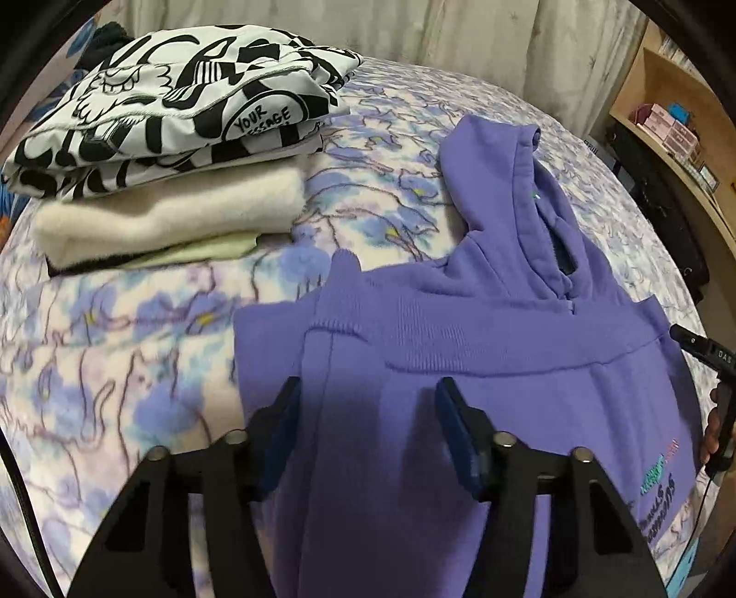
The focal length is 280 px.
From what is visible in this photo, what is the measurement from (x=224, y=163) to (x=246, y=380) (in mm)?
135

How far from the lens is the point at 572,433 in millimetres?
125

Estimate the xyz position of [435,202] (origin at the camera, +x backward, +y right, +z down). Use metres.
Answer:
(-0.270, 0.071, -0.113)

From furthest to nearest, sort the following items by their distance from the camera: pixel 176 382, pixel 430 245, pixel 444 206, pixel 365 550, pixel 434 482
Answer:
pixel 444 206
pixel 430 245
pixel 176 382
pixel 434 482
pixel 365 550

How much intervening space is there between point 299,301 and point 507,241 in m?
0.191

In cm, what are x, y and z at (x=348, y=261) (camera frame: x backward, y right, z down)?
(-17.1, -1.1, -3.2)

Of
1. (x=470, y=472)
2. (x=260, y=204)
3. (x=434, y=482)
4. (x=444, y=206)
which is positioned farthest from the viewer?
(x=444, y=206)

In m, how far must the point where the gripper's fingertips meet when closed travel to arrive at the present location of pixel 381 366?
0.012

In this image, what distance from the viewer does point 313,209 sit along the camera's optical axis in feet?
0.777

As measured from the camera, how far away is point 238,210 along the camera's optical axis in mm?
170

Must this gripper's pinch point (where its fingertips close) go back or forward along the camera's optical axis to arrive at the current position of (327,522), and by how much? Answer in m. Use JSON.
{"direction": "back", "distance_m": 0.039}

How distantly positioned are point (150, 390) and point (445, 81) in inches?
37.95

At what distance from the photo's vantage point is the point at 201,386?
14.3 centimetres

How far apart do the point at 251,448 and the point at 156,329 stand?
141 millimetres

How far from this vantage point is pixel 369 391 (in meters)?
0.125

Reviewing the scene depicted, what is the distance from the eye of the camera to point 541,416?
132 millimetres

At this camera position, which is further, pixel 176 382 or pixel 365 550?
pixel 176 382

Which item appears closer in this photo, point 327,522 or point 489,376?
point 327,522

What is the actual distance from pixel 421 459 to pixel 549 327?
0.128 meters

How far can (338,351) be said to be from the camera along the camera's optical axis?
0.432ft

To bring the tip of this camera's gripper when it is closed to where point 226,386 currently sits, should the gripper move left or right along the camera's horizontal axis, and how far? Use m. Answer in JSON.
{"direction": "left", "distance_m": 0.081}

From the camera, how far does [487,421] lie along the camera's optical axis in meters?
0.082

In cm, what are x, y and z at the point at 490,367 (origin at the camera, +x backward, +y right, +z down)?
(-14.8, 7.0, 3.1)

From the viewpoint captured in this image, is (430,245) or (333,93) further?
(430,245)

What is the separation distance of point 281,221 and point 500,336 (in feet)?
0.541

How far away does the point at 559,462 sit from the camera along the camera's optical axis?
6.1cm

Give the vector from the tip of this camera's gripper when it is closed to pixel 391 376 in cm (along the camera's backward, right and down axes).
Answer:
(-0.5, 1.2, -0.4)
